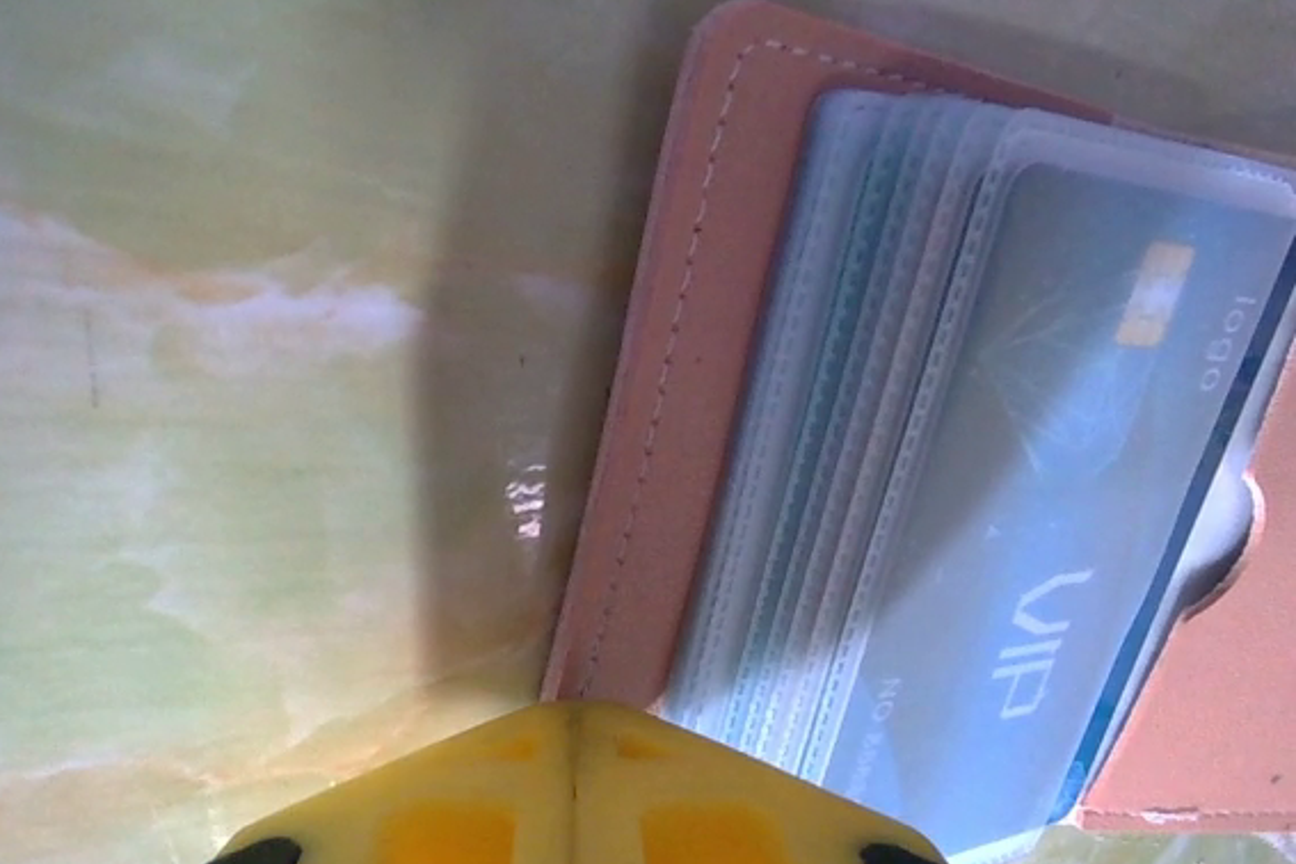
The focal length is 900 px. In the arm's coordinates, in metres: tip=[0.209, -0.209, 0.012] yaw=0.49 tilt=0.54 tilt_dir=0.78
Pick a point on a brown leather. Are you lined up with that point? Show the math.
Brown leather: at (1208, 739)
Where the gripper would land: (574, 693)
Offset right in the image ≈ 0.109 m
Offset up in the image ≈ -0.039 m
Image right, in the arm's axes = (cos(yaw), sin(yaw)) = (cos(0.49), sin(0.49)) = (0.882, 0.471)
Image up, in the arm's axes = (-sin(yaw), cos(yaw)) = (-0.471, 0.882)
Move = offset right · image right + offset up · image up = 0.109 · (0.882, 0.471) + (-0.039) · (-0.471, 0.882) = (0.115, 0.017) m
Target = tip + move = (0.209, -0.209) + (0.115, 0.017) = (0.324, -0.192) m
Length of the move = √(0.115² + 0.017²) = 0.116 m
Lined up (within 0.02 m)? 0.116 ≥ 0.02, so no
